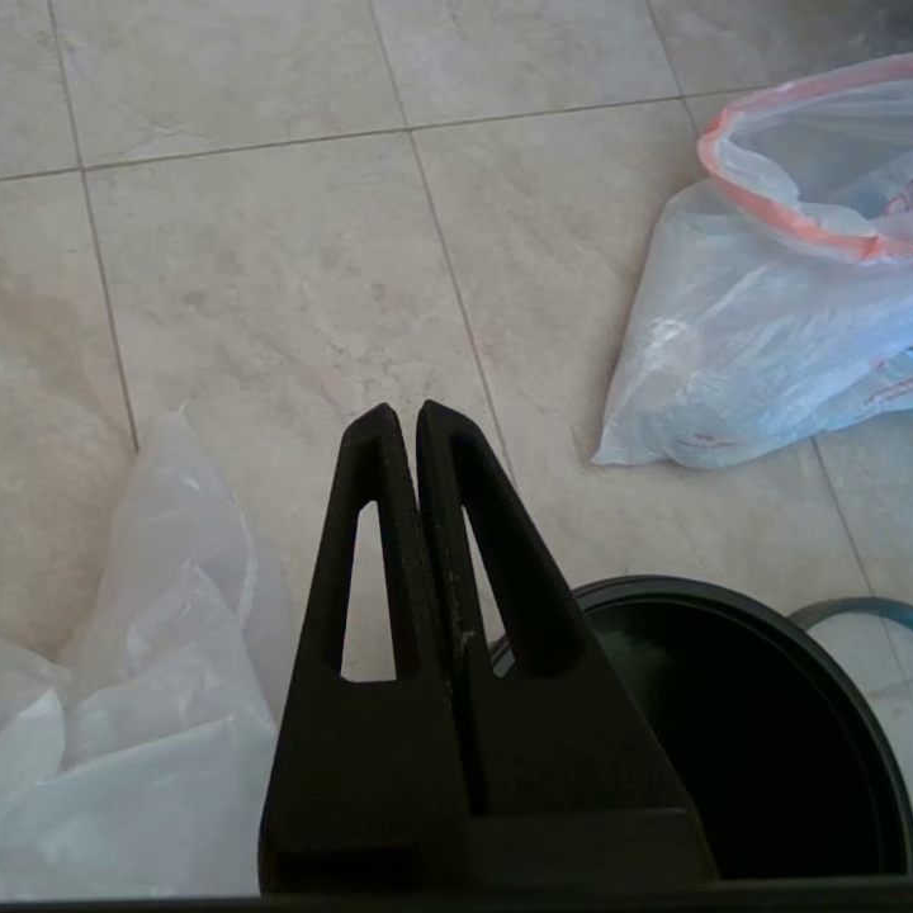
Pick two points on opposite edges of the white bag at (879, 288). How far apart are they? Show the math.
Actual size ≈ 29.8 cm
Edges: (827, 74), (909, 408)
Apparent size = √((909 - 827)² + (408 - 74)²) = 344 px
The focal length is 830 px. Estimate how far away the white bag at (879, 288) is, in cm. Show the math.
Depth = focal length · actual size / apparent size = 830 · 29.8 / 344 = 71.9 cm
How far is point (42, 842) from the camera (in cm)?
39.1
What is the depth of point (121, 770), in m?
0.401
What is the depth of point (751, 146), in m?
0.758
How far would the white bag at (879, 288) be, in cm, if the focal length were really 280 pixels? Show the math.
Depth = focal length · actual size / apparent size = 280 · 29.8 / 344 = 24.3 cm
